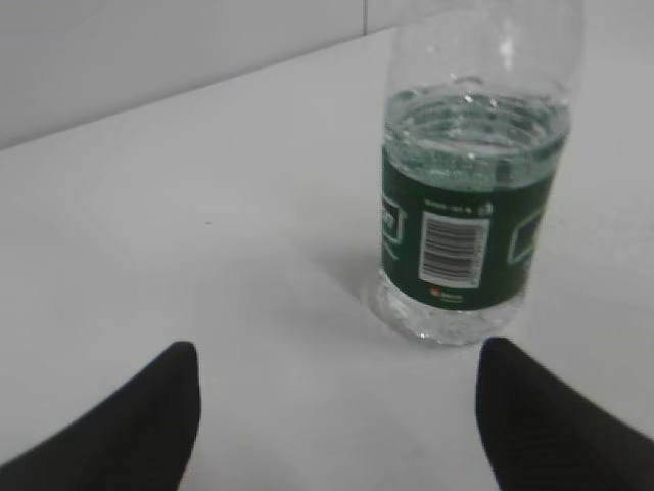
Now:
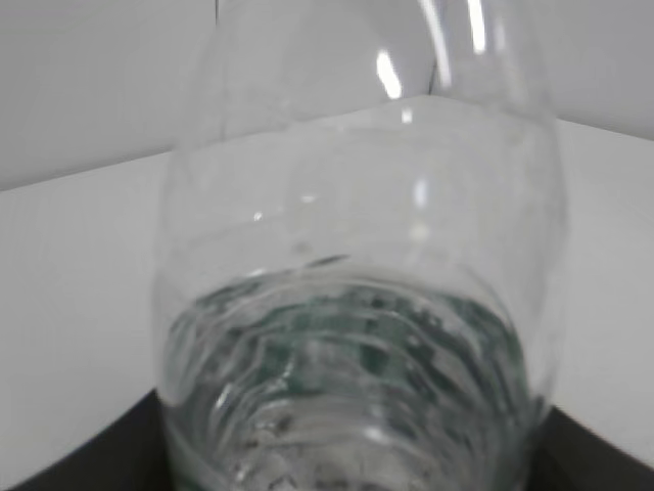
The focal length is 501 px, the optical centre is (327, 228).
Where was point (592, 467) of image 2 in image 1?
on the gripper
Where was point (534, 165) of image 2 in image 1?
out of view
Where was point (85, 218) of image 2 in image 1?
[279, 98]
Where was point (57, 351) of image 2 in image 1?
[283, 173]
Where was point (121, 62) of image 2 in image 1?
out of view
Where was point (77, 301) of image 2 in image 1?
[287, 147]
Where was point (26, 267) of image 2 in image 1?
[251, 129]
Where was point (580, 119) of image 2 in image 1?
out of view
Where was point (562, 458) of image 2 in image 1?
on the gripper
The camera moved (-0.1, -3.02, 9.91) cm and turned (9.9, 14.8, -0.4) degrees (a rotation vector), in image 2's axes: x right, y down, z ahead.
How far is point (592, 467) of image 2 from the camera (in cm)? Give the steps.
Same point in image 1: it moves with the camera, so can't triangulate
Depth ≈ 7.0 cm
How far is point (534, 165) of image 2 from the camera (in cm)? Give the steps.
Same point in image 1: out of view, so can't triangulate
Depth ≈ 45.2 cm
